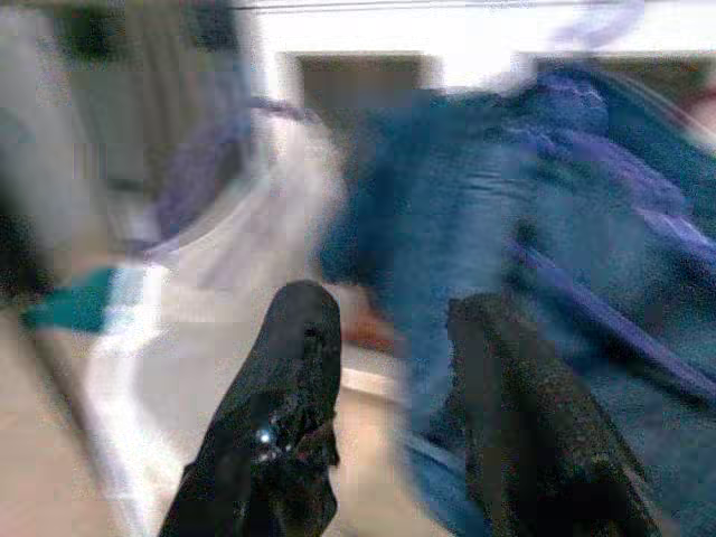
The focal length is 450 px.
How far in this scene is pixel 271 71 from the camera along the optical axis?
2.463 feet

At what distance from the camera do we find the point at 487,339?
0.264ft

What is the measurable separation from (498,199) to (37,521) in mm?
1126

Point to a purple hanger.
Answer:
[614,320]

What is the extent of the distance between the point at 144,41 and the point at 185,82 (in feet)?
0.469

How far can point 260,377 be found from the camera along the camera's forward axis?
0.068 m

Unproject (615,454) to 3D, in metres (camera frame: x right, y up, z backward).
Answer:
(0.034, -0.025, -0.058)

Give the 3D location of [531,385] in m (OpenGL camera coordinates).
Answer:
(0.026, -0.019, -0.067)

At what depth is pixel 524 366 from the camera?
7.0 centimetres

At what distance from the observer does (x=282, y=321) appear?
0.263ft

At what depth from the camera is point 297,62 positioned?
28.77 inches

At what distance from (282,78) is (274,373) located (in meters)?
0.764

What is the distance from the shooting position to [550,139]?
228mm

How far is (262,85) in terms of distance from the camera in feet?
2.496
